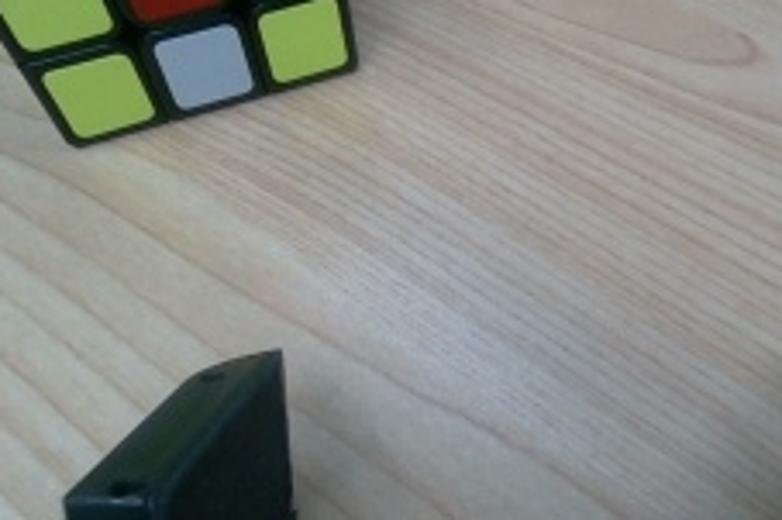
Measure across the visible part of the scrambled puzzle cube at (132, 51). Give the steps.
True span ~ 5.6 cm
Endpoints: (8, 51), (353, 51)
Apparent span = 353 - 8 = 345 px
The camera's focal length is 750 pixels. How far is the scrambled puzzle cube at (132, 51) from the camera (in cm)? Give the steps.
Distance from the camera = focal length * true span / apparent span = 750 * 5.6 / 345 = 12.2 cm
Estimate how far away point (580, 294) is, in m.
0.120
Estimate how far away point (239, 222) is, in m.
0.128
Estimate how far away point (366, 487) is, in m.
0.105
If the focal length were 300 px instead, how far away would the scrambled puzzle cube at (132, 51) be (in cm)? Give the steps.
Distance from the camera = focal length * true span / apparent span = 300 * 5.6 / 345 = 4.9 cm
